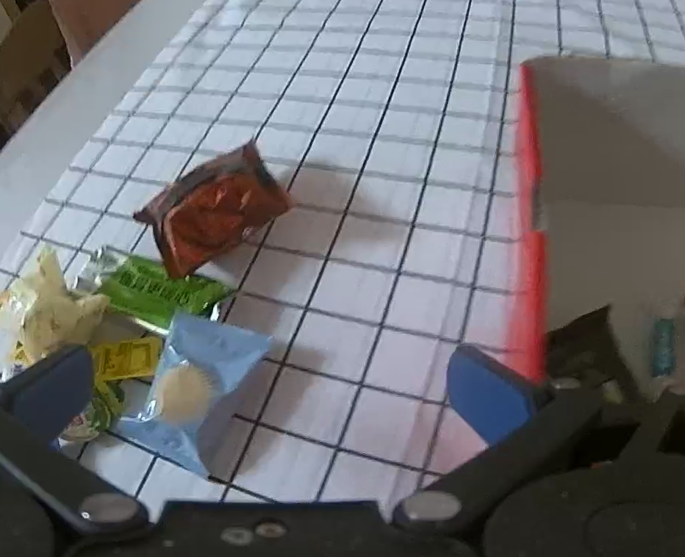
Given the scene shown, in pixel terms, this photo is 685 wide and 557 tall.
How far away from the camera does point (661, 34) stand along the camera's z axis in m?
0.440

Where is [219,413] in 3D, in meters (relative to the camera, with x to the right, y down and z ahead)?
(-0.064, 0.073, 0.283)

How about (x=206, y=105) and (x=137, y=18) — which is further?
(x=137, y=18)

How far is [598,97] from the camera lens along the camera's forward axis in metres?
0.280

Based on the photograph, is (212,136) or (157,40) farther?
(157,40)

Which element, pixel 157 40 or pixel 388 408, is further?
pixel 157 40

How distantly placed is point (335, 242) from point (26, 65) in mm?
586

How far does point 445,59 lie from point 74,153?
1.152ft

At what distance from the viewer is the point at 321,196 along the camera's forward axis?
1.255ft

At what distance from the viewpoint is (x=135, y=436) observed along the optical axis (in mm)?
295

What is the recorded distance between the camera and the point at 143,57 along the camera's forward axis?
0.533 metres

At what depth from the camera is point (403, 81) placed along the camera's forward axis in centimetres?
44.4

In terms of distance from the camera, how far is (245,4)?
0.562 m

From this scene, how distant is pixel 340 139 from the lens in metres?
0.412

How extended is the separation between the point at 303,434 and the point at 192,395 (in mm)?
63

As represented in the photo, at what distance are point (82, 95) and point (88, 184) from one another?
0.152 m

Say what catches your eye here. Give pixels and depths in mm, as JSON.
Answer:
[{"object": "red box", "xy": [531, 193], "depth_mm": 229}]

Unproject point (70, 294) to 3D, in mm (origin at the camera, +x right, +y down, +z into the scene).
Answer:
(-180, 14, 334)
